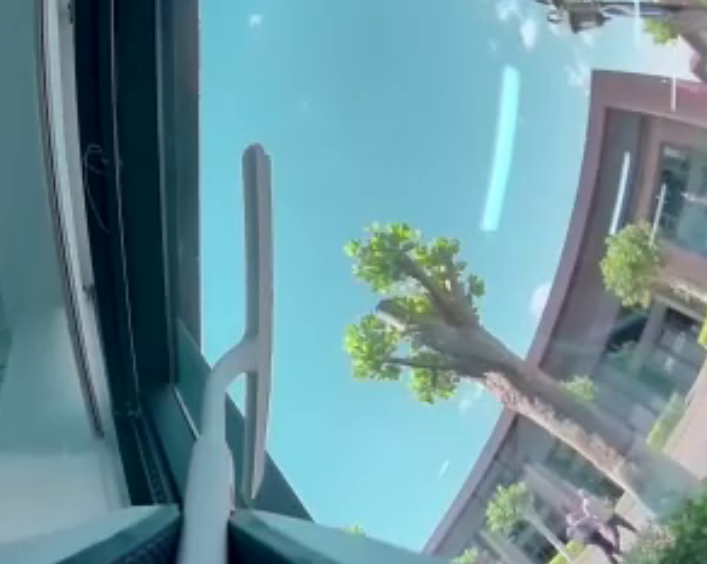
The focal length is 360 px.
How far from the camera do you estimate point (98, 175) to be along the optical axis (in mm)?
360

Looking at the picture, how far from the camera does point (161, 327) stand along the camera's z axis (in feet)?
1.620

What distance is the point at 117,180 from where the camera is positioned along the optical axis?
366 millimetres

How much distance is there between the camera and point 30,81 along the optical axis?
2.347ft

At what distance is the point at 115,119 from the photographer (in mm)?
347

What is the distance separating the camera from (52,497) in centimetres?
33.2

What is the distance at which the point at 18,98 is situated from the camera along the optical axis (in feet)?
2.376

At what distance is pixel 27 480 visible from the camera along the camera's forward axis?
33.8 centimetres

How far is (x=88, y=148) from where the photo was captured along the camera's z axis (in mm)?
349
